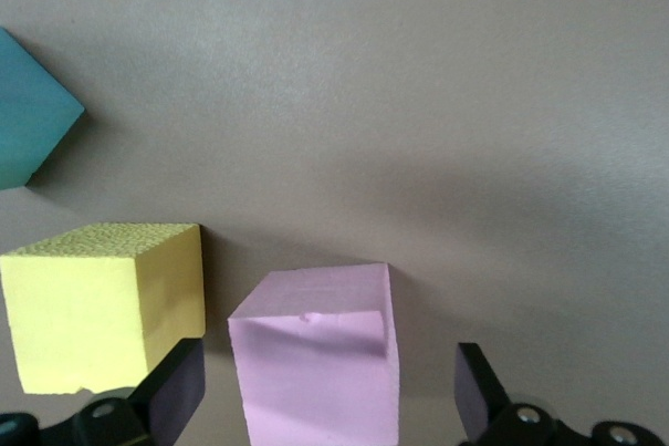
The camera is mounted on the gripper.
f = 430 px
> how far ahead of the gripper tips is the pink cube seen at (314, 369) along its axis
0.2 in
